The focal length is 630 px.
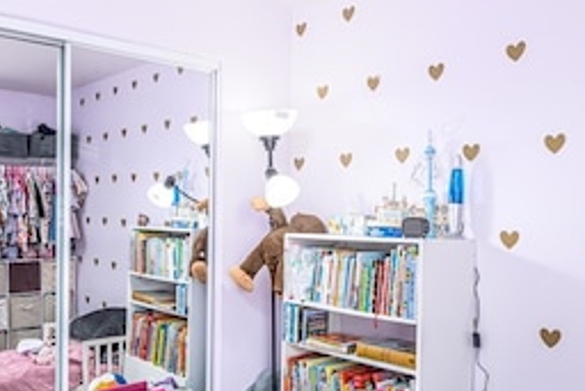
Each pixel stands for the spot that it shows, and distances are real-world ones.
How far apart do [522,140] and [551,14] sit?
475 millimetres

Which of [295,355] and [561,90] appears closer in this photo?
[561,90]

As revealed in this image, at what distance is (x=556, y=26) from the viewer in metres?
2.52

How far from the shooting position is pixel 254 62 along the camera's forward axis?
336cm

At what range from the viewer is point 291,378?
288 cm

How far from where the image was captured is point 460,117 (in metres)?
2.78

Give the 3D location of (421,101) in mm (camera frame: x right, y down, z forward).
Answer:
(566, -409, 2927)

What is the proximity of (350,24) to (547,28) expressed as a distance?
0.99 metres

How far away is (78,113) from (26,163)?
33 cm

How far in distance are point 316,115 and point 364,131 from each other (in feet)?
1.09

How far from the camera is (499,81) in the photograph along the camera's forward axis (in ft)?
8.76

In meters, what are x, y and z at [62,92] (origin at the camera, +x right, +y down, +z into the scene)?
(-1.00, -0.44, 2.68)

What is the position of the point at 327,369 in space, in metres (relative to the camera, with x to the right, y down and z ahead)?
(0.15, 0.78, 2.78)

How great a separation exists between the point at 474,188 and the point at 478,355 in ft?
2.30

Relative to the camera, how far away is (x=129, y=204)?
296cm

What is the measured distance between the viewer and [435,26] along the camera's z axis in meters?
2.90

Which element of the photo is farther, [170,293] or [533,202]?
[170,293]

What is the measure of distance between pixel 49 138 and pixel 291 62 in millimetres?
1404

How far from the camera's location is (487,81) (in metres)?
2.71

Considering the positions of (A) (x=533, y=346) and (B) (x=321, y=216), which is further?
(B) (x=321, y=216)

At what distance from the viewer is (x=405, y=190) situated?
2.94 m
